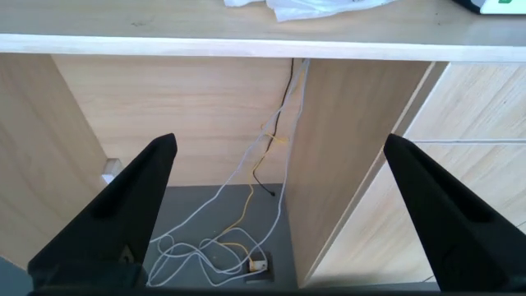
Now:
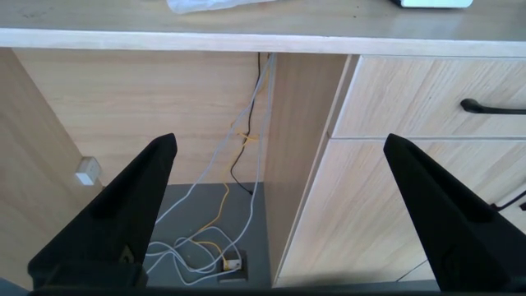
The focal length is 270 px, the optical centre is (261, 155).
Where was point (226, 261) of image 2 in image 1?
[252, 262]
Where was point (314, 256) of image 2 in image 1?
[352, 256]
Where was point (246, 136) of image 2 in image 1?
[273, 138]
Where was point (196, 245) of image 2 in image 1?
[221, 246]
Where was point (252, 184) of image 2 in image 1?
[274, 185]
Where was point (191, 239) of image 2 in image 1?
[216, 240]
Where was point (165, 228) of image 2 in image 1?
[192, 229]
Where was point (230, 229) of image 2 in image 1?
[254, 231]
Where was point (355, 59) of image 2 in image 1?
[441, 66]
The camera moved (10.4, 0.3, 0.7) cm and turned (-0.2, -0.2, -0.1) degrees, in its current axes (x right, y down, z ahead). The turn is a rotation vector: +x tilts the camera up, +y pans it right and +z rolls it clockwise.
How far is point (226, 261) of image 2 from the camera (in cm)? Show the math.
Match in image 1: (252, 262)
Lens distortion: small
With the camera's turn undone = (252, 262) rotated by (0.2, 0.2, 0.1) degrees = (253, 261)
Shift in x = 253 - 226 = 27 px
Pixels from centre = 253 - 261 = -8 px
Depth = (focal length * move right - pixels from centre * move ahead) / shift = (270 * 10.4 - (-8) * 0.7) / 27 = (2808 - (-5.6)) / 27 = 2813.6 / 27 = 104.2 cm
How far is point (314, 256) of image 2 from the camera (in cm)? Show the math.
Match in image 1: (352, 256)
Lens distortion: small
With the camera's turn undone = (352, 256) rotated by (0.2, 0.2, 0.1) degrees = (353, 255)
Shift in x = 353 - 314 = 39 px
Pixels from centre = 353 - 261 = 92 px
Depth = (focal length * move right - pixels from centre * move ahead) / shift = (270 * 10.4 - 92 * 0.7) / 39 = (2808 - 64.4) / 39 = 2743.6 / 39 = 70.3 cm
